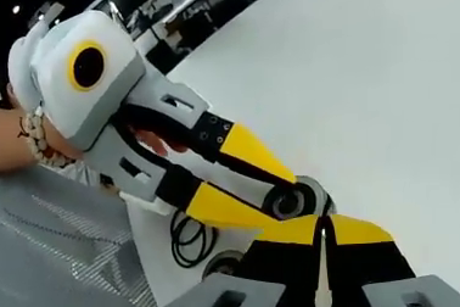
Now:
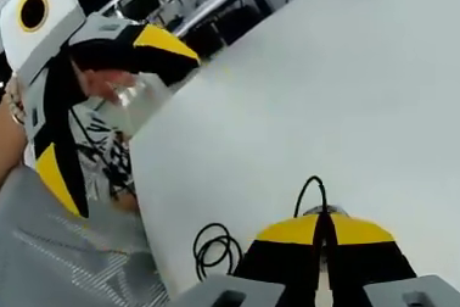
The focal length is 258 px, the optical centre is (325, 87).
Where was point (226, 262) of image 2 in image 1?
[199, 243]
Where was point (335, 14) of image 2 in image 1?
out of view
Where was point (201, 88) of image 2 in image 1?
[189, 70]
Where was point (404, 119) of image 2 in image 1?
[386, 91]
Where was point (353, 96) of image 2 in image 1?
[335, 70]
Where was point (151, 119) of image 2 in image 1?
hidden
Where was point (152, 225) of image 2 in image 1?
[134, 206]
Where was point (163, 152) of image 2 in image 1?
hidden
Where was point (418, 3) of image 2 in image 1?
out of view
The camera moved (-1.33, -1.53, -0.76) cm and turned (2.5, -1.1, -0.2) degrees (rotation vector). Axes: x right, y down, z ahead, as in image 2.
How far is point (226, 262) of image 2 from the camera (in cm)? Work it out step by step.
Match in image 1: (199, 243)
Lens distortion: too large to triangulate
Depth by eye ~ 15.6 cm
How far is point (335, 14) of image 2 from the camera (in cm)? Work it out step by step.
Match in image 1: out of view, so can't triangulate
Depth by eye ~ 47.6 cm
